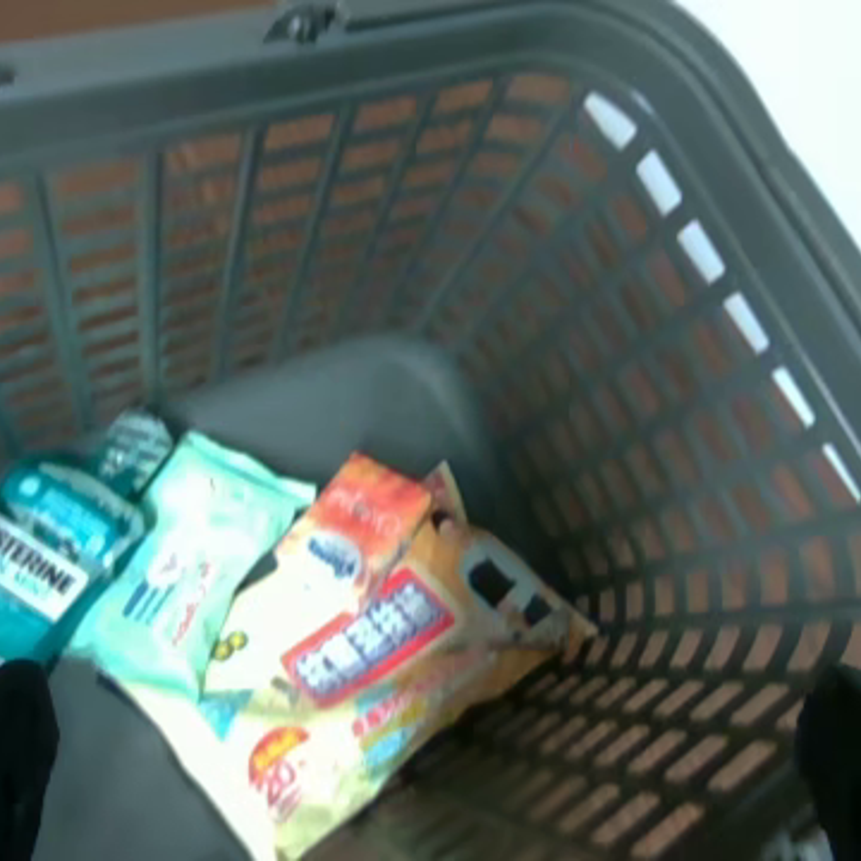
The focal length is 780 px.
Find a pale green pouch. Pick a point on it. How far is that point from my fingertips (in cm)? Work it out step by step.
Where the fingertips would meet: pixel (413, 707), depth ≈ 9.5 cm
Pale green pouch: pixel (221, 505), depth ≈ 39.8 cm
Ahead = object depth − fingertip depth = 39.8 − 9.5 = 30.3 cm
Right of the fingertips ≈ -10.1 cm
Down from the fingertips ≈ 0.4 cm
Straight-line distance = √(ahead² + right² + down²) = √(30.3² + (-10.1)² + 0.4²) = 31.9 cm
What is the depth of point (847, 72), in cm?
47.6
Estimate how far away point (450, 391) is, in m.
0.49
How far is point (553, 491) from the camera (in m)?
0.45
